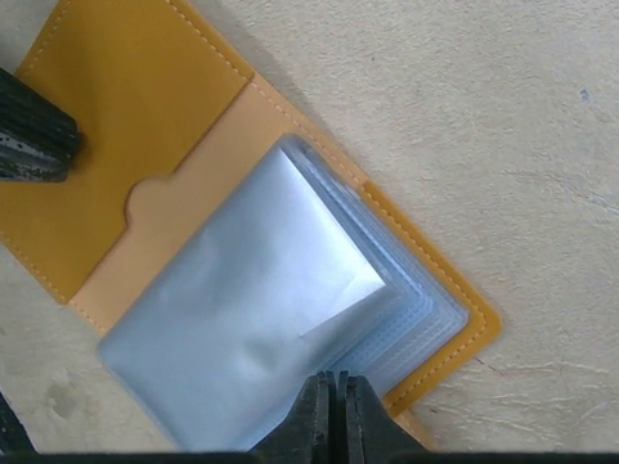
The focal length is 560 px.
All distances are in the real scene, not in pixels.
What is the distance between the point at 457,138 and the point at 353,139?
0.097 feet

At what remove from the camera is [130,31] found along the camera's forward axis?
0.17 metres

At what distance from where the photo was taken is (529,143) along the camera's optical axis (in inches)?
5.90

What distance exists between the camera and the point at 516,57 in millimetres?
147

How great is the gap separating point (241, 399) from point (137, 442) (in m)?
0.07

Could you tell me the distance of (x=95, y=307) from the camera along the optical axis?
196mm

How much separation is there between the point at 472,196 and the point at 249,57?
0.250 feet

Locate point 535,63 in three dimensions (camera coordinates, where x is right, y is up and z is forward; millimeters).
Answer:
(60, 45, 146)

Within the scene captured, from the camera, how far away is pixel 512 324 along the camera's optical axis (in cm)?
16.0

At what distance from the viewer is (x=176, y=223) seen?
0.18 metres

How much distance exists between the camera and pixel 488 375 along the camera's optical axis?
16.5cm

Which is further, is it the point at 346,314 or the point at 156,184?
the point at 156,184

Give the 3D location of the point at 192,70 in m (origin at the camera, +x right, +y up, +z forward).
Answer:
(-0.034, 0.047, 0.168)

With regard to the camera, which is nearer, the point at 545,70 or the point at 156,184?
the point at 545,70

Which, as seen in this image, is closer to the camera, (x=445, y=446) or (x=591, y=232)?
(x=591, y=232)

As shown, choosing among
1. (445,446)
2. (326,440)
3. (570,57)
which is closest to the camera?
(326,440)

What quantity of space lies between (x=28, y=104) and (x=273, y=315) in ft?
0.28

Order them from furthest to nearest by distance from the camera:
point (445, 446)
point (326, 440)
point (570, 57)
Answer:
point (445, 446) > point (570, 57) > point (326, 440)

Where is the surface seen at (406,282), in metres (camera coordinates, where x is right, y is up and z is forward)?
(0.026, -0.014, 0.149)

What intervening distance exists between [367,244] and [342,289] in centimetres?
1.4

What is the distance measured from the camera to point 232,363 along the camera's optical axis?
16.1 cm

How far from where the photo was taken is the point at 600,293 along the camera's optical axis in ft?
0.50

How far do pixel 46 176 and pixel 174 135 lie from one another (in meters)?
0.04
